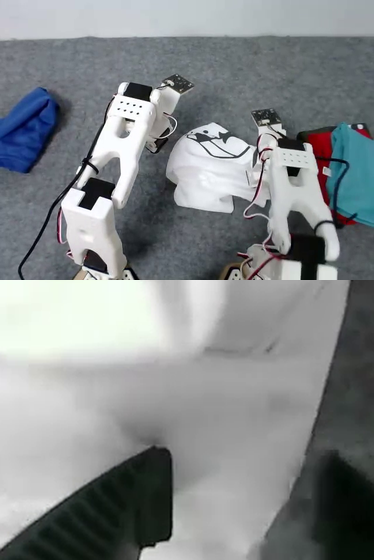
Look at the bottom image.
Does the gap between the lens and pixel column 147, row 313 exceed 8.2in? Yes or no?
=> No
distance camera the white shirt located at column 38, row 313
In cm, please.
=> Approximately 12.0cm.
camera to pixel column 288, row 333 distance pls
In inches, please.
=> 4.9in or so.
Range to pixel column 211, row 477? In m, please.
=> Around 0.141m.
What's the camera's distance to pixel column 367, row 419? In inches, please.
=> Roughly 5.5in from the viewpoint.
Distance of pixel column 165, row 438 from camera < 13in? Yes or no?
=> Yes
